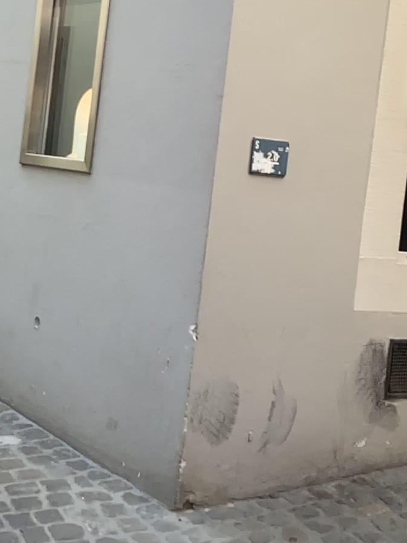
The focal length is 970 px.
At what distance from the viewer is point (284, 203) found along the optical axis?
3.22 meters

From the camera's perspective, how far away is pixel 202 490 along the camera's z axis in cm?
325

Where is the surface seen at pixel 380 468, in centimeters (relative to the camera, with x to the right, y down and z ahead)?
(63, 70, 357)

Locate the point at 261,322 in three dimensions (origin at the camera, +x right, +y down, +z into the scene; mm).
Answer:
(193, 166, 3252)

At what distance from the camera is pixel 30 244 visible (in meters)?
3.93

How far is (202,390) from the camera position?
3194mm

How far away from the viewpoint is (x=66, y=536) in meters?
2.92

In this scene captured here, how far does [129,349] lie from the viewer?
3.39 metres

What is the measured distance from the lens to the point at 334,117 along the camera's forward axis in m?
3.26

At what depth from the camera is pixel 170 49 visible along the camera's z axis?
3249 mm

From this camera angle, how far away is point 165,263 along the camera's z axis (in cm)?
325

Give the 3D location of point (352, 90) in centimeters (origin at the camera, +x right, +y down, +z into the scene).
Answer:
(51, -62, 328)

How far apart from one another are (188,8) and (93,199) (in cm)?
82
